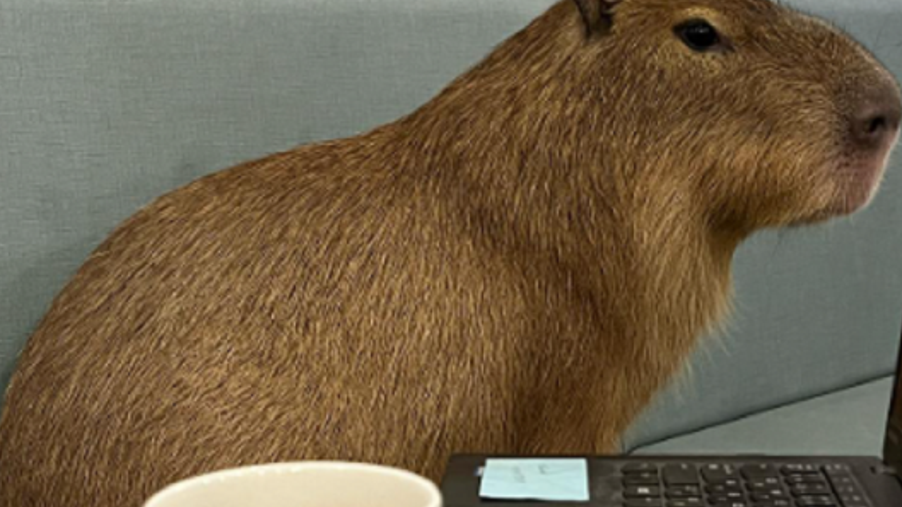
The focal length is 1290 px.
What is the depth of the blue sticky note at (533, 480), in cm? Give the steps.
Edge pixels: (479, 480), (589, 480)
True size ≈ 6.7 cm
Size in the image = 589 - 479 = 110 px
Depth = focal length · true size / size in the image = 1290 · 6.7 / 110 = 78.6 cm
